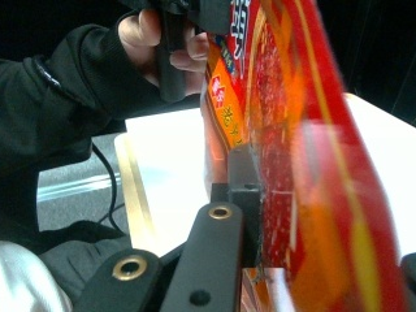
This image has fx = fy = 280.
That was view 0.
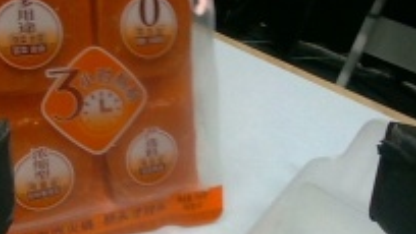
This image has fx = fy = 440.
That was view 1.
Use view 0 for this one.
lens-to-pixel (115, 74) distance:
263 mm
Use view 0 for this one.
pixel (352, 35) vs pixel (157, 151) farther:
pixel (352, 35)
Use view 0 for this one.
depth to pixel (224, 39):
140 mm
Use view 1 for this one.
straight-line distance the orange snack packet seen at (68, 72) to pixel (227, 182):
180 mm
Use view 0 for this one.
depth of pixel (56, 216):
1277 mm
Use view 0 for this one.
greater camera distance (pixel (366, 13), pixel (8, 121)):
pixel (366, 13)
